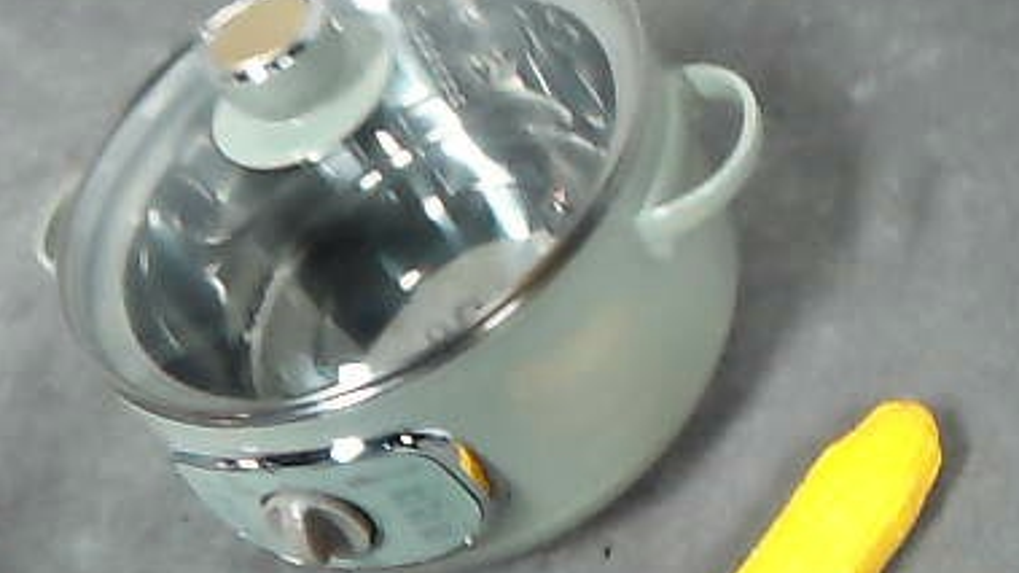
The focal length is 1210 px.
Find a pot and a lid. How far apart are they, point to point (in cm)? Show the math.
Pot: at (393, 254), depth ≈ 55.2 cm
Lid: at (286, 243), depth ≈ 52.6 cm
Offset across the image ≈ 4.1 cm
Depth offset = 55.2 - 52.6 = 2.6 cm
Straight-line distance = √(offset across the image² + depth offset²) = √(4.1² + 2.6²) = 4.9 cm
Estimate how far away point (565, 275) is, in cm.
38.7
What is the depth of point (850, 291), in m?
0.511
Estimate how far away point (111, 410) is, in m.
0.614
